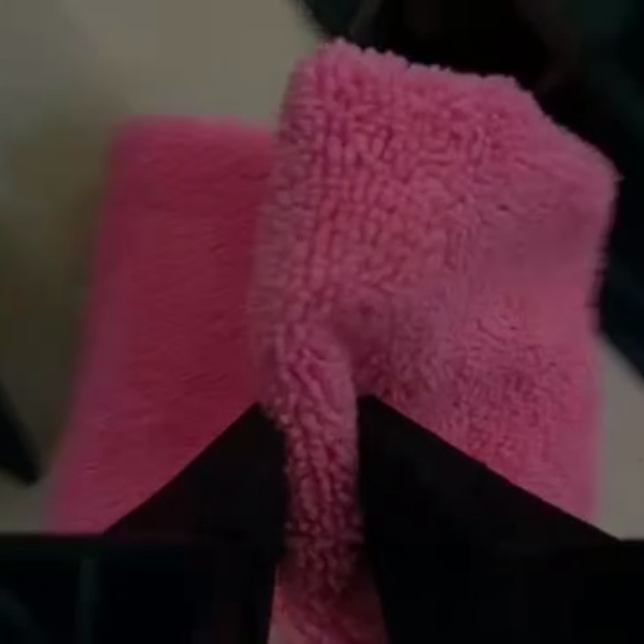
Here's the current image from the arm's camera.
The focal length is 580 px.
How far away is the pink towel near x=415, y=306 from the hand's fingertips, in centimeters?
2.8 cm
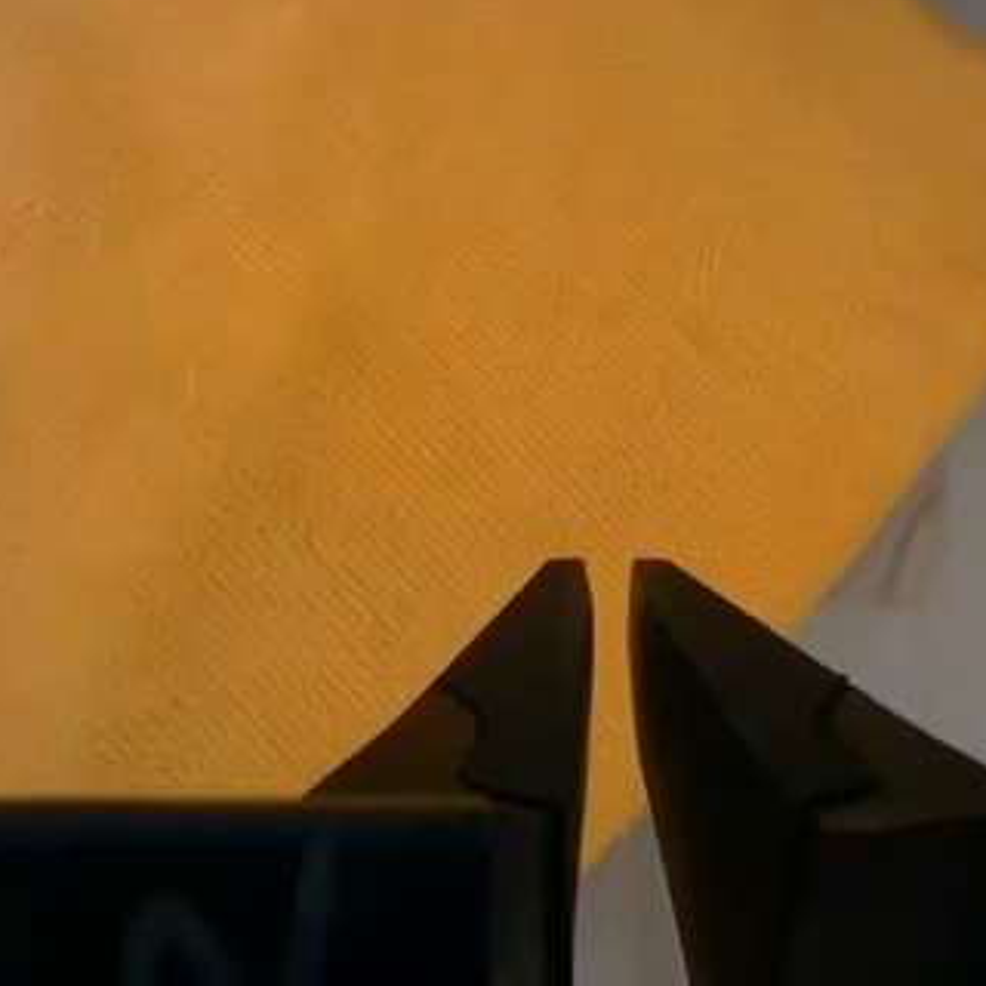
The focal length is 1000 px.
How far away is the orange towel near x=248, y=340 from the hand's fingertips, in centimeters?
8.7 cm
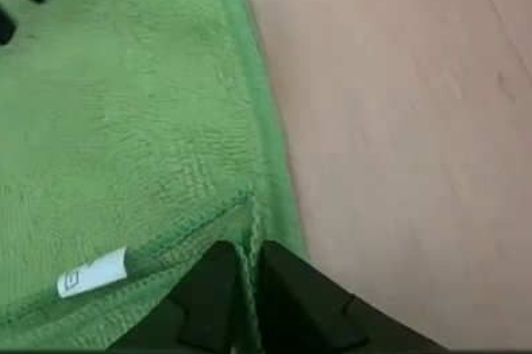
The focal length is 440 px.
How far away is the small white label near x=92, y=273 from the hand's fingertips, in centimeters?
5.0 cm
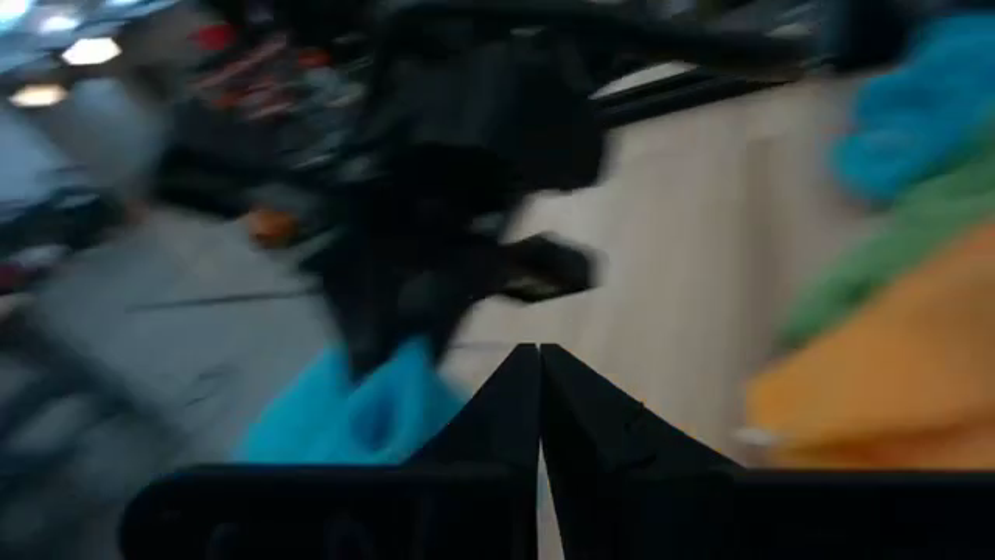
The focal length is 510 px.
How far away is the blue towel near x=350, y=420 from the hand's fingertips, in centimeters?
8.8 cm
